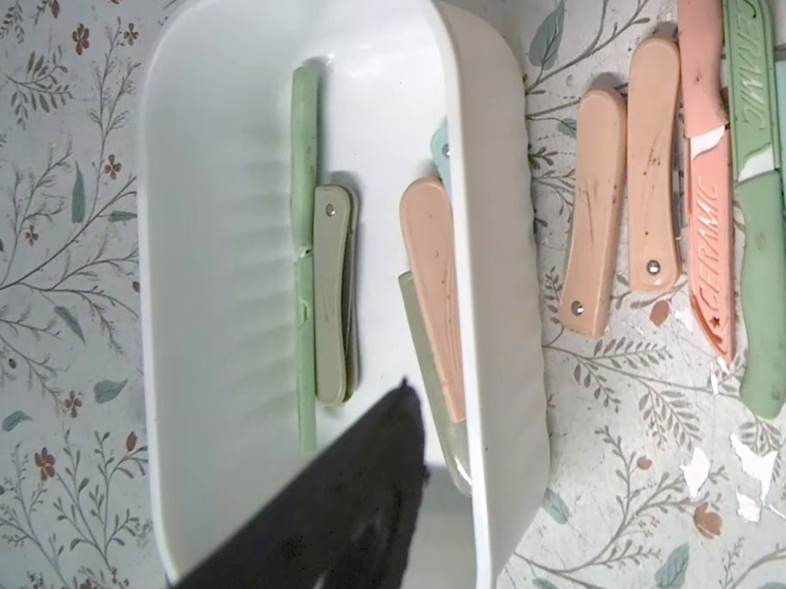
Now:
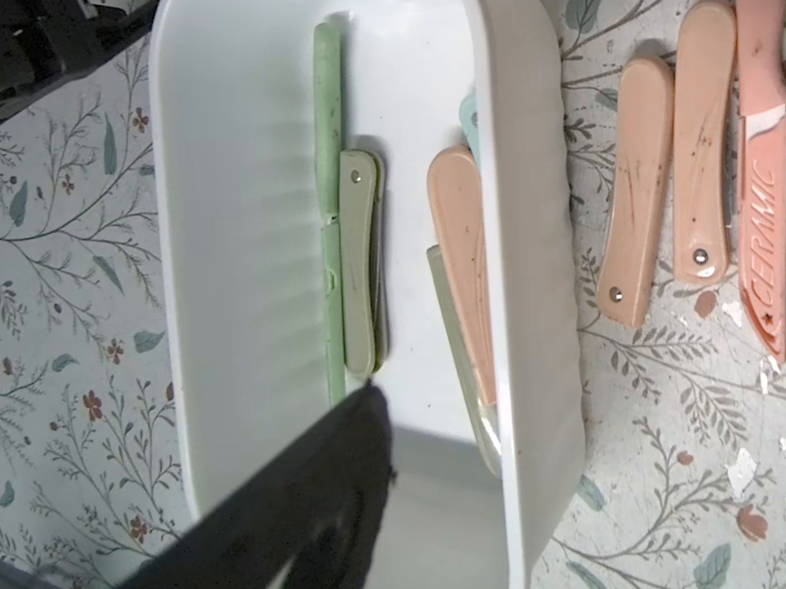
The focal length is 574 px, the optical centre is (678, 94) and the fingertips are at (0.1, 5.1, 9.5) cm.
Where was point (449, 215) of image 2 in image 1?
[420, 241]
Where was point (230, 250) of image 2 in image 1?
[206, 285]
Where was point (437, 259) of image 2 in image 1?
[408, 284]
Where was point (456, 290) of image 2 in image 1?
[427, 312]
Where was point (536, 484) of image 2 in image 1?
[502, 487]
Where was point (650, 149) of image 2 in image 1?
[606, 171]
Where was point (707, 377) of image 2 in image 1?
[662, 382]
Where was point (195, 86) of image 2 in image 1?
[179, 128]
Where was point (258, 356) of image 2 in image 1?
[230, 391]
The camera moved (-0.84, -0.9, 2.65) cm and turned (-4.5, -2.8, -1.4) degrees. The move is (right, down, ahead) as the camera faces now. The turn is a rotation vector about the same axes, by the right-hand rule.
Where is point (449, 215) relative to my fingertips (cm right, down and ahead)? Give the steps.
Match in image 1: (420, 241)
Lens distortion: small, but non-square pixels can throw off triangulation
Depth ~ 24.1 cm
Right of the camera ~ -9.6 cm
Down from the camera ~ 4.7 cm
From the fingertips = (right, down, depth) - fingertips = (-9.6, 4.7, 24.1) - (0.1, 5.1, 9.5) = (-9.7, -0.4, 14.6) cm
Would the fingertips close on that exact spot? no
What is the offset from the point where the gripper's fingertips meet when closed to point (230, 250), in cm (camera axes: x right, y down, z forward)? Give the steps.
Match in image 1: (206, 285)
Lens distortion: small, but non-square pixels can throw off triangulation
Depth ~ 24.7 cm
Right of the camera ~ -19.3 cm
Down from the camera ~ 6.3 cm
From the fingertips = (right, down, depth) - fingertips = (-19.3, 6.3, 24.7) - (0.1, 5.1, 9.5) = (-19.4, 1.2, 15.2) cm
Would the fingertips close on that exact spot? no
